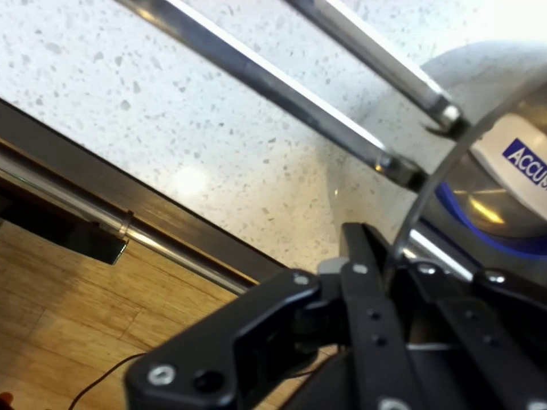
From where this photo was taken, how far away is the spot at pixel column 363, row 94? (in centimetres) About 22.3 cm
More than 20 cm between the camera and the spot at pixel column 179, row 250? Yes
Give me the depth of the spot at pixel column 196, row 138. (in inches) About 8.6 in
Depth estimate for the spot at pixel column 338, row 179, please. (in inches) About 9.4 in
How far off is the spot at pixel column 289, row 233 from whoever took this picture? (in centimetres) About 24.6 cm
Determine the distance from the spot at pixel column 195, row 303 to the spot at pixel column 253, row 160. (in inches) About 46.1 in
